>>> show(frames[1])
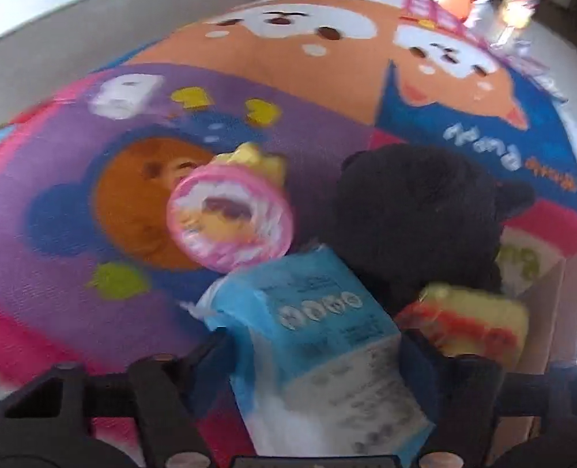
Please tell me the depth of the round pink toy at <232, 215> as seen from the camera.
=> about 18.0 cm
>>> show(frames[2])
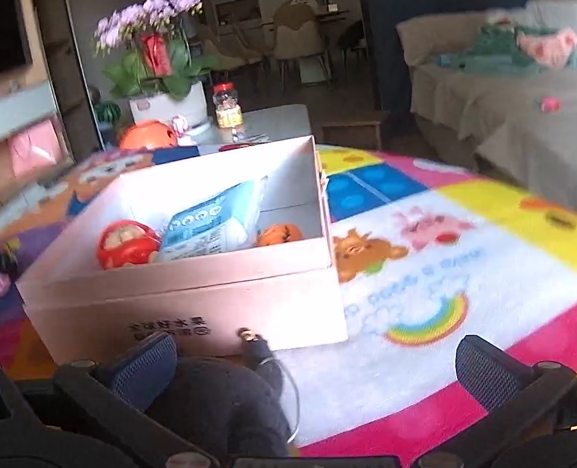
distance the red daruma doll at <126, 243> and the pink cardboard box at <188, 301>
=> about 10.4 cm
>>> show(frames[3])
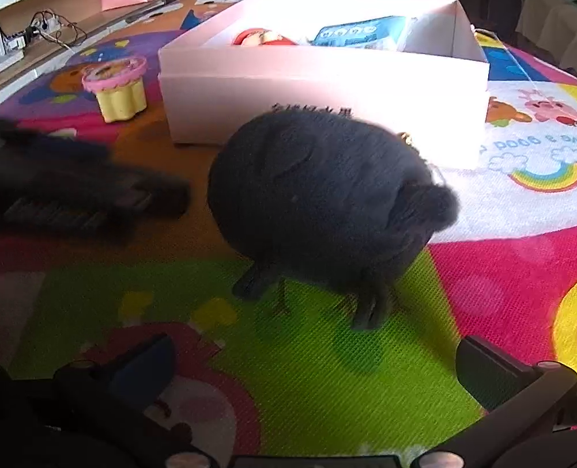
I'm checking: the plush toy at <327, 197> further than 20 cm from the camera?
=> no
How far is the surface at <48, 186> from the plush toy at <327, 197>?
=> about 9.3 cm
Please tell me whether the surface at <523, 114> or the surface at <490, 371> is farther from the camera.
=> the surface at <523, 114>
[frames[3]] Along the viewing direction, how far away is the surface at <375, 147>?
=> about 14.1 cm
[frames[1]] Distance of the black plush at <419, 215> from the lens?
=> about 16.9 cm
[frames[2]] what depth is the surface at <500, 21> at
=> about 151.9 cm
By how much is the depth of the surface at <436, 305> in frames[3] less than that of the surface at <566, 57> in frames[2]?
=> 107.5 cm
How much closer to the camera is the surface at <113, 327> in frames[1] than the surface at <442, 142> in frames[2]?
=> 136.0 cm
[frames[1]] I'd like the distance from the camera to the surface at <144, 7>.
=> about 132.5 cm
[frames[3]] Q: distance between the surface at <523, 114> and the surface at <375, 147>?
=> about 21.3 cm
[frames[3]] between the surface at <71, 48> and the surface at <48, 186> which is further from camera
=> the surface at <71, 48>
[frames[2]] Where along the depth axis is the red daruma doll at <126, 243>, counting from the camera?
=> about 30.1 cm
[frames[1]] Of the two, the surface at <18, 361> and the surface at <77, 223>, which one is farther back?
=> the surface at <77, 223>
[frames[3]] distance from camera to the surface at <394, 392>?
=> about 14.0 cm
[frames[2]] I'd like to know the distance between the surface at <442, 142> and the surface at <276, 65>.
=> about 295.6 cm
